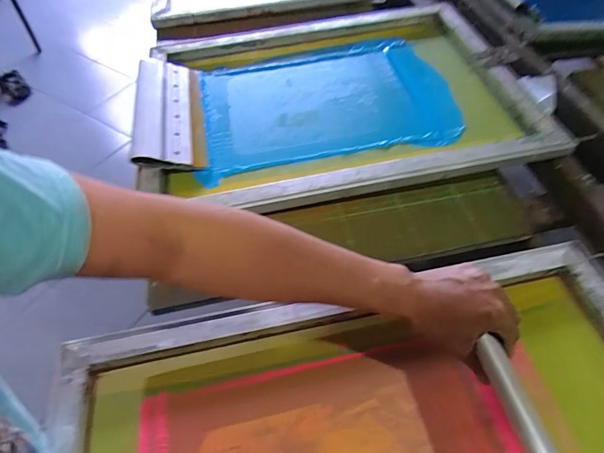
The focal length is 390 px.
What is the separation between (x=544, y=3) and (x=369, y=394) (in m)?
1.345

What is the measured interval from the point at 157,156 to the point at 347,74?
0.446 m

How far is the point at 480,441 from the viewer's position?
439 millimetres

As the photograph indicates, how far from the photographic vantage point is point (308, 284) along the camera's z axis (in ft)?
1.201

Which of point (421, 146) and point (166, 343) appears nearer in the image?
point (166, 343)

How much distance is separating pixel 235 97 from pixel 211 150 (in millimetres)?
162

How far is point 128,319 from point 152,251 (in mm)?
268

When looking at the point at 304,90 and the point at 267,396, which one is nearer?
the point at 267,396

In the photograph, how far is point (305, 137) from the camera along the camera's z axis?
0.719 m

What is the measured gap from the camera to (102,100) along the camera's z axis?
2.375 metres

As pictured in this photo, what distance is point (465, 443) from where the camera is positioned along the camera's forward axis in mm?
439

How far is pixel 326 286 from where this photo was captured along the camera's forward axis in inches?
14.68

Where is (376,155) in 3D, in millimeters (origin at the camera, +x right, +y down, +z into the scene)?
(129, -123, 663)

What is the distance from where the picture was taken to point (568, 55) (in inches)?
37.66

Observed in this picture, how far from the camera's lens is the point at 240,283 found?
352 mm

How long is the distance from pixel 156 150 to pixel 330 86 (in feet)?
1.226

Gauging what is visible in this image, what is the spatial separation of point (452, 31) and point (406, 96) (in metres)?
0.250

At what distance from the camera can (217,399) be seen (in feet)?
1.538

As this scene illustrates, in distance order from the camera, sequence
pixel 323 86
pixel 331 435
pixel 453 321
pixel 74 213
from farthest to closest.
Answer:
pixel 323 86 > pixel 331 435 > pixel 453 321 > pixel 74 213

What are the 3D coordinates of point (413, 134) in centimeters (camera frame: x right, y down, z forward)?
(20.6, -17.1, 70.4)

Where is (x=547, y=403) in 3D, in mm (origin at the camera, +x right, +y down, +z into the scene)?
(310, 223, 487)

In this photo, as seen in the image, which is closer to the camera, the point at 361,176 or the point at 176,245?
the point at 176,245

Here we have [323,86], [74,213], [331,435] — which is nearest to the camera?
[74,213]
